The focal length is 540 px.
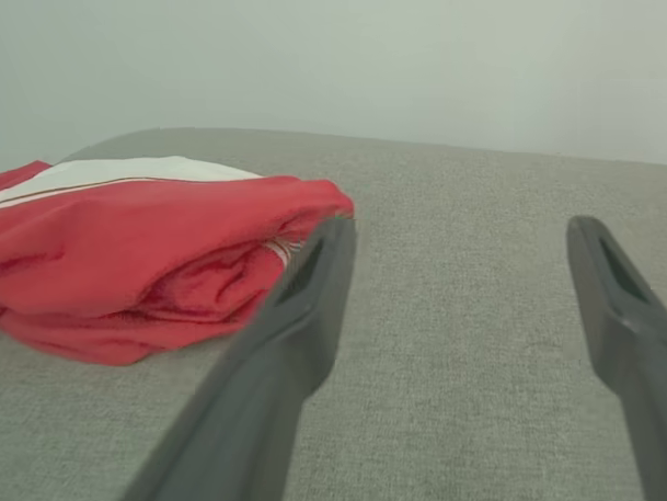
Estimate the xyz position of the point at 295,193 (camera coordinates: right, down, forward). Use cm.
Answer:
(-1.9, -2.9, 28.1)

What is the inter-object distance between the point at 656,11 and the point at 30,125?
0.747 m

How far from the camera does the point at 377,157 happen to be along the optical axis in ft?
1.356

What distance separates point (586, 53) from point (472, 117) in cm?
14.5

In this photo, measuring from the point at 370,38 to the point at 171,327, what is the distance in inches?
16.53

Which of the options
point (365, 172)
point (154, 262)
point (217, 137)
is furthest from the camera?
point (217, 137)

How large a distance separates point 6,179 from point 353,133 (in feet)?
1.173

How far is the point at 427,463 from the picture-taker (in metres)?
0.206

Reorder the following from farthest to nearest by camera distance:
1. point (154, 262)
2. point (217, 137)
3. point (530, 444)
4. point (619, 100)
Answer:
point (619, 100), point (217, 137), point (154, 262), point (530, 444)

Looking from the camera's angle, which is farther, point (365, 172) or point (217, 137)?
point (217, 137)

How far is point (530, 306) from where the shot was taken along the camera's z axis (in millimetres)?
260

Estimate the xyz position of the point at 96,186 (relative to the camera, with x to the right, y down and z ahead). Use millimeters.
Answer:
(-113, -32, 280)

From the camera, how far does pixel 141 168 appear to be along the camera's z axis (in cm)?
32.3

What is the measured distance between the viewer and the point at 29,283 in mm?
252

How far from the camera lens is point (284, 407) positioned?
0.080m

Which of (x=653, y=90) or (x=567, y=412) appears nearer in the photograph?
(x=567, y=412)

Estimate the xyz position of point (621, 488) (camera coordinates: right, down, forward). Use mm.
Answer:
(105, 88, 190)

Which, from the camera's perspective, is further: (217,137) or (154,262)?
(217,137)

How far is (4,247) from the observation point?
9.89 inches

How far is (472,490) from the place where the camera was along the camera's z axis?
7.77 inches

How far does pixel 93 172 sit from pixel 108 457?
6.19 inches

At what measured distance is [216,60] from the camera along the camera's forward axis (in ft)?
2.010

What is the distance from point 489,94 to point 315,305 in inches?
21.45
